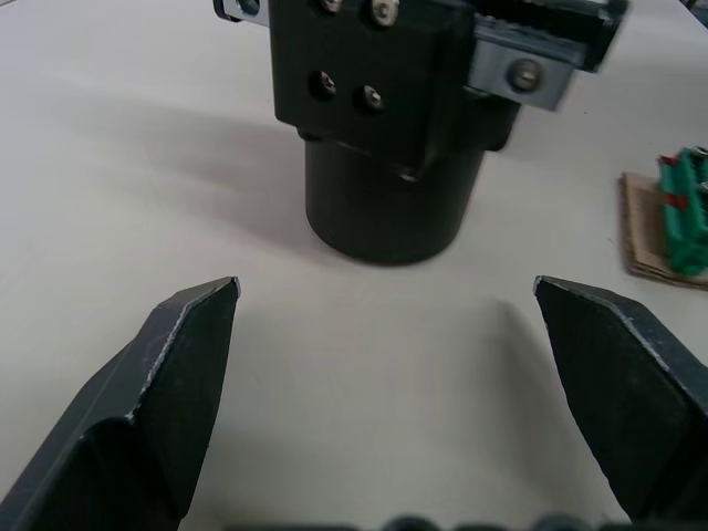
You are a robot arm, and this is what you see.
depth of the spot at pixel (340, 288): 0.119 m
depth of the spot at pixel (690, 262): 0.125 m
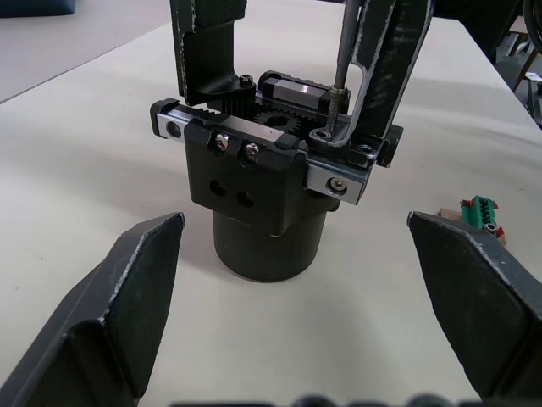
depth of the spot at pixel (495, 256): 0.068 m
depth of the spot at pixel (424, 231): 0.092 m
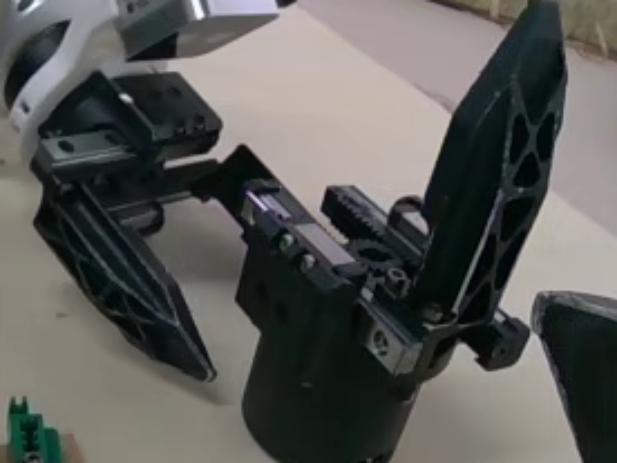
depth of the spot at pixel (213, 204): 0.361 m
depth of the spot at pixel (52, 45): 0.297 m
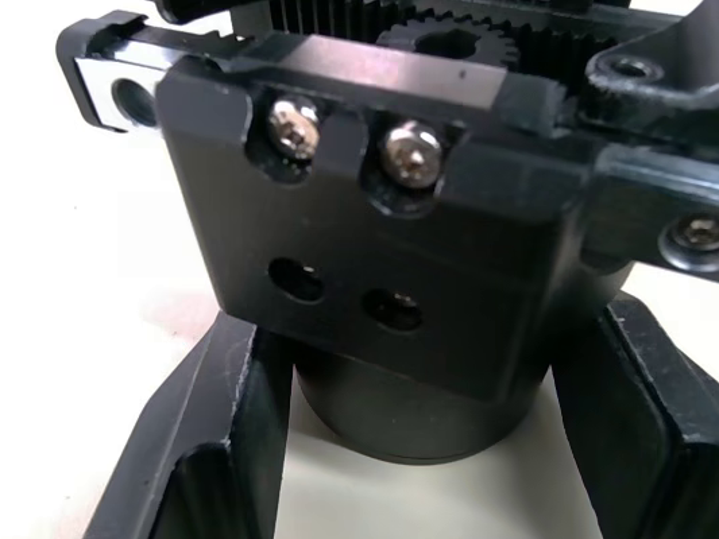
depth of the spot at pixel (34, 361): 0.103 m
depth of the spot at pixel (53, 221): 0.129 m
